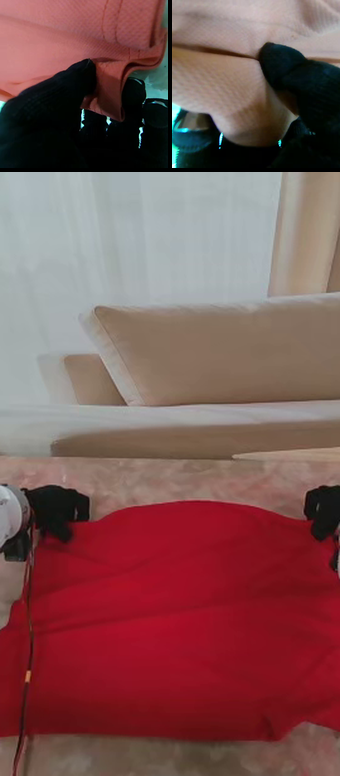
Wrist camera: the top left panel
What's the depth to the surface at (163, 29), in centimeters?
Approximately 7.3 centimeters.
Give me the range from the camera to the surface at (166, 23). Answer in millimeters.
It's about 71 millimeters away.
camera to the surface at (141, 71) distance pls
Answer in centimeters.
About 10.0 centimeters from the camera.
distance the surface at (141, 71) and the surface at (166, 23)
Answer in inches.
roughly 1.5 inches
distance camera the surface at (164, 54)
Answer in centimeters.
About 8.4 centimeters from the camera.
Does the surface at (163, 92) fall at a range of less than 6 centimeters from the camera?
No.
